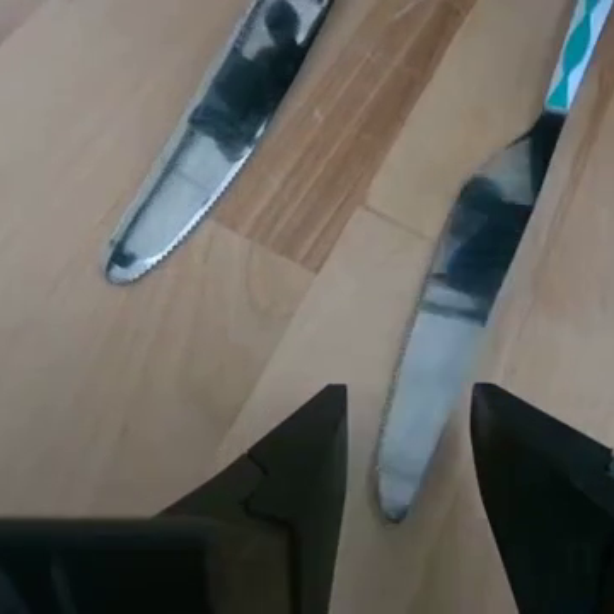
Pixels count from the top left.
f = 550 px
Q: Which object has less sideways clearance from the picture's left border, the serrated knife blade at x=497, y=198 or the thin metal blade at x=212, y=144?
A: the thin metal blade
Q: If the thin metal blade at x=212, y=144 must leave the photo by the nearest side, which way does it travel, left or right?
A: left
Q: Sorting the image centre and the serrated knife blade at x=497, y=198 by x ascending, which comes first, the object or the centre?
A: the centre
